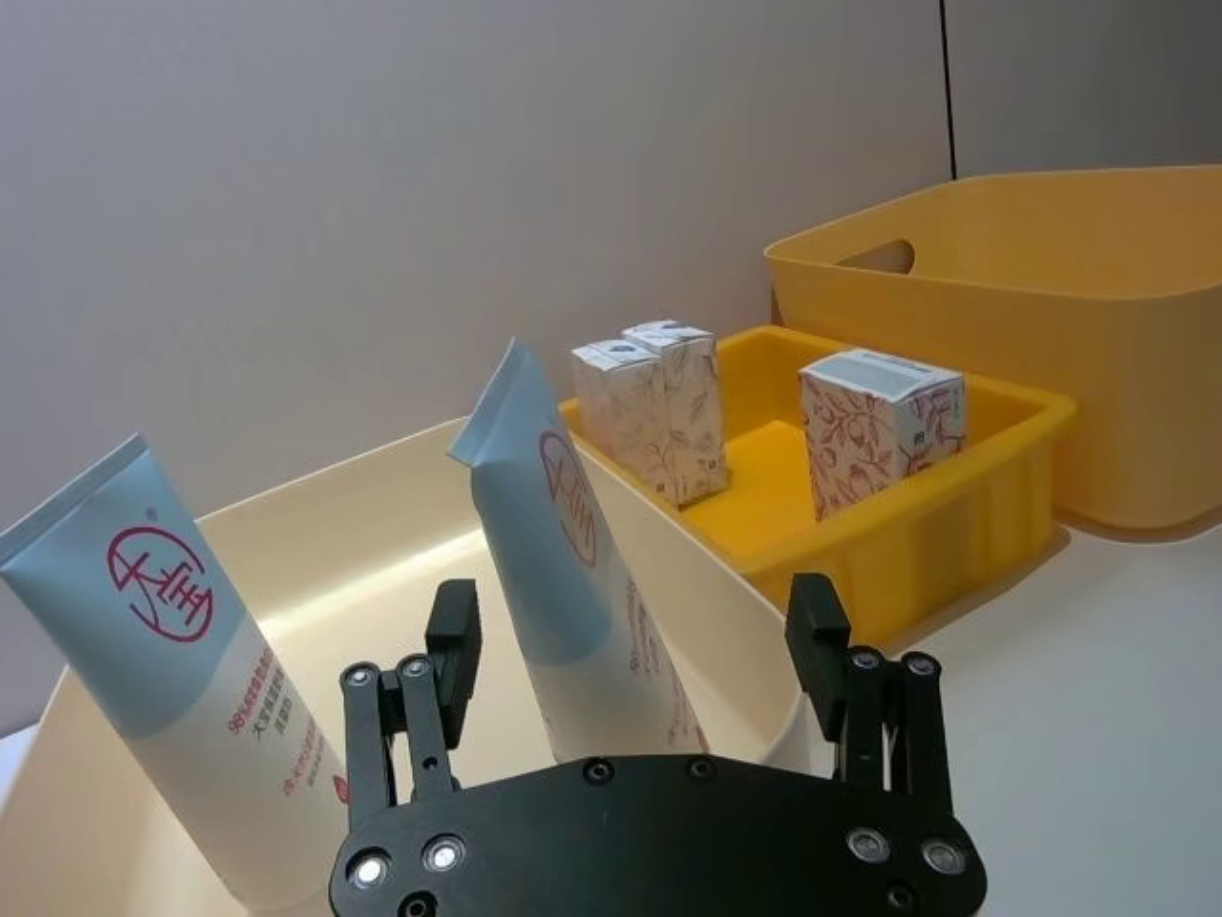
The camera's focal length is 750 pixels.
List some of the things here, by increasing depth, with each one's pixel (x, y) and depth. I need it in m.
- blue and white tube: [604, 681]; 0.189 m
- blue and white tube: [115, 568]; 0.204 m
- small floral box: [873, 421]; 0.301 m
- yellow plastic tray: [949, 530]; 0.308 m
- small floral box: [619, 384]; 0.410 m
- small floral box: [695, 449]; 0.444 m
- cream plastic bin: [338, 566]; 0.465 m
- yellow plastic tray: [1102, 289]; 0.497 m

